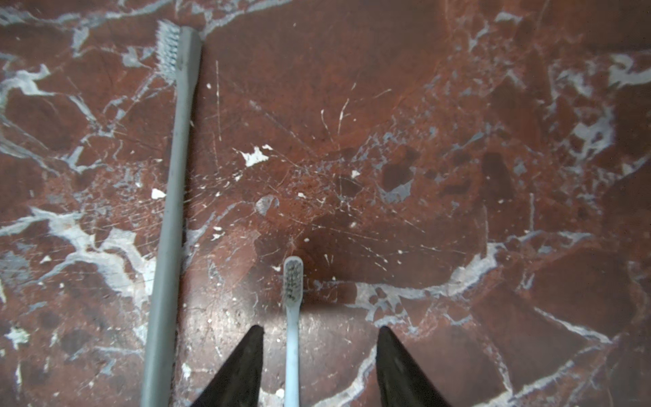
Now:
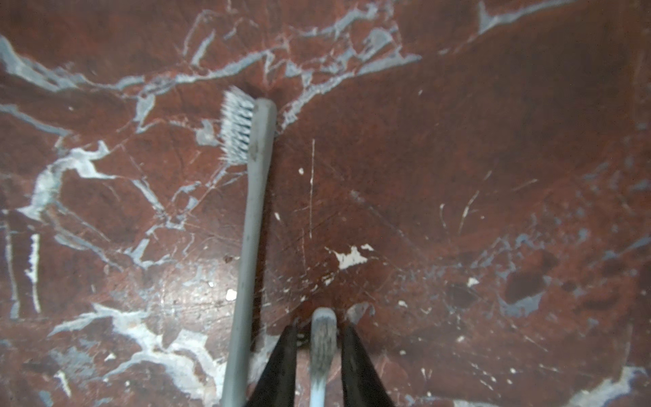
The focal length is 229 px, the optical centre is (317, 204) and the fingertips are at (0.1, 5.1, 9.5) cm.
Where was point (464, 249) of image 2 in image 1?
[344, 146]
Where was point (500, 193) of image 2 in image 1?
[365, 100]
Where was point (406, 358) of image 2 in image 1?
[310, 245]
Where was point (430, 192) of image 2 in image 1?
[311, 101]
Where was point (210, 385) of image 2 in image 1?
[139, 281]
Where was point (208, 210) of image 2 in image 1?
[133, 119]
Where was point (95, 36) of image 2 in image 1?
out of view
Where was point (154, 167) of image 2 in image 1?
[88, 85]
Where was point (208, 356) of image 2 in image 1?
[137, 253]
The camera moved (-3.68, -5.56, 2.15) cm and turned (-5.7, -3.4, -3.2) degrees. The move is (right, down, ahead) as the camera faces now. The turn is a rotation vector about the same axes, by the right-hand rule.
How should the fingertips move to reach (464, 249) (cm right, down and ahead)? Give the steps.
Same point in image 1: (344, 146)
Lens distortion: small
Corrected for the turn = (344, 146) rotated by (5.7, 3.4, 3.2) degrees = (363, 122)
Shift in y = 122 - 249 = -127 px
Pixels from centre = 122 - 204 = -82 px
Depth = (focal length * move down - pixels from centre * move ahead) / shift = (229 * (-5.56) - (-82) * 2.15) / (-127) = (-1273.24 - (-176.3)) / (-127) = -1096.94 / (-127) = 8.6 cm
Right of the camera = (x - centre x) * depth / focal length = (464 - 317) * 8.6 / 229 = 5.5 cm
Down from the camera = (y - centre y) * depth / focal length = (249 - 204) * 8.6 / 229 = 1.7 cm
From the fingertips = (right, down, depth) - fingertips = (5.5, 1.7, 8.6) - (0.1, 5.1, 9.5) = (5.4, -3.4, -0.9) cm
Between the fingers? no
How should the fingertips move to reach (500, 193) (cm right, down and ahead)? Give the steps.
Same point in image 1: (365, 100)
Lens distortion: small
Corrected for the turn = (365, 100) rotated by (5.7, 3.4, 3.2) degrees = (389, 73)
Shift in y = 73 - 193 = -120 px
Pixels from centre = 73 - 204 = -131 px
Depth = (focal length * move down - pixels from centre * move ahead) / shift = (229 * (-5.56) - (-131) * 2.15) / (-120) = (-1273.24 - (-281.65)) / (-120) = -991.59 / (-120) = 8.3 cm
Right of the camera = (x - centre x) * depth / focal length = (500 - 317) * 8.3 / 229 = 6.6 cm
Down from the camera = (y - centre y) * depth / focal length = (193 - 204) * 8.3 / 229 = -0.4 cm
From the fingertips = (right, down, depth) - fingertips = (6.6, -0.4, 8.3) - (0.1, 5.1, 9.5) = (6.5, -5.5, -1.2) cm
Between the fingers? no
